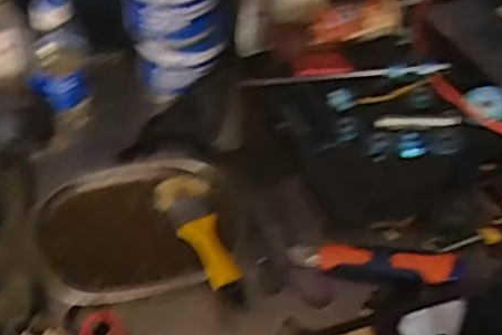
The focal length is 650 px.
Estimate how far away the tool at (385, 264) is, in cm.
65.1
